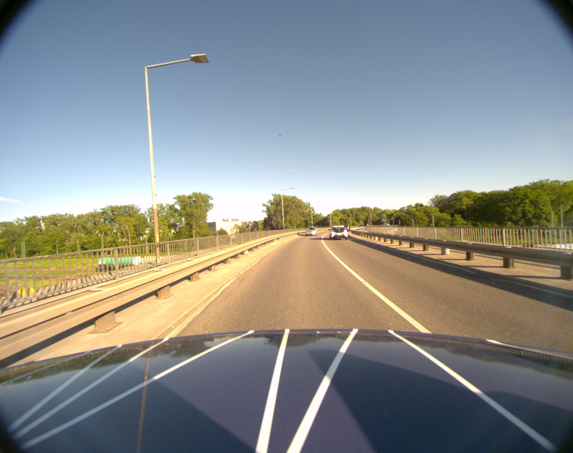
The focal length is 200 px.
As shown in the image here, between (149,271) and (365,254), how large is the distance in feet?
32.3

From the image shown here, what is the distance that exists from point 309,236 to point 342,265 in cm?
1909

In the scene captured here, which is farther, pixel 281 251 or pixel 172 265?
pixel 281 251

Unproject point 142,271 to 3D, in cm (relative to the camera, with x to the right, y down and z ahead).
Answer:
(-569, 166, 791)

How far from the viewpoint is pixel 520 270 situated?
19.7 feet

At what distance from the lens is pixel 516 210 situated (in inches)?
3150

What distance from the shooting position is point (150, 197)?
8.33 meters

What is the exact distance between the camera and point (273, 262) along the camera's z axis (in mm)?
9428

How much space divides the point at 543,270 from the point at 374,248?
720cm

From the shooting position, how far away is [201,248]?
1156 cm

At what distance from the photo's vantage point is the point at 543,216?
78.6 metres

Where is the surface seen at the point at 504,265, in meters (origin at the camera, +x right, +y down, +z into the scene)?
(6.49, 1.11, 6.02)

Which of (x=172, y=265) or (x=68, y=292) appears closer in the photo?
(x=68, y=292)

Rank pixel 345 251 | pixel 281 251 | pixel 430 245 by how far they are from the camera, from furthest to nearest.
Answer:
pixel 281 251
pixel 345 251
pixel 430 245

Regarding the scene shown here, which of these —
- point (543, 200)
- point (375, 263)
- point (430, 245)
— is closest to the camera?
point (375, 263)

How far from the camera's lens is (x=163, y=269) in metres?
8.15

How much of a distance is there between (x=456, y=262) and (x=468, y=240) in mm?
4478

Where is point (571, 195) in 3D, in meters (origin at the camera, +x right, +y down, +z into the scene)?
(112.44, -13.01, 79.78)

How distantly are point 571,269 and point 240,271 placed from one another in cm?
852

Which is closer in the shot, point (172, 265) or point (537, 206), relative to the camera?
point (172, 265)

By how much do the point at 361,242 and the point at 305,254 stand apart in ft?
27.2

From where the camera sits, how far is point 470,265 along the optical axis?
276 inches

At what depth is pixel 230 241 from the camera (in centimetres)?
1583
